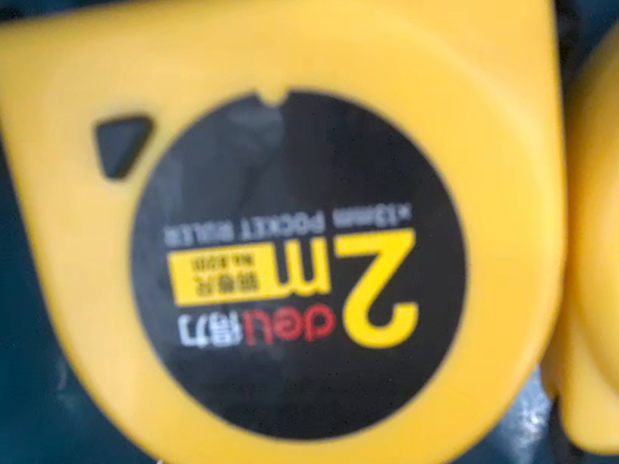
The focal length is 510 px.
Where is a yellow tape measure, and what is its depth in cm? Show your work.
Location: (284, 146)
Edge pixels: (43, 284), (562, 190)
Span in pixels = sqrt((562 - 43)^2 + (284 - 190)^2) = 527 px
Physical span ≈ 5.4 cm
Depth = focal length * physical span / span in pixels = 510 * 5.4 / 527 = 5.2 cm
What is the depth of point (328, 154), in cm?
5.0
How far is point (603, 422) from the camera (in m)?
0.061
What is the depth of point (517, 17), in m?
0.047
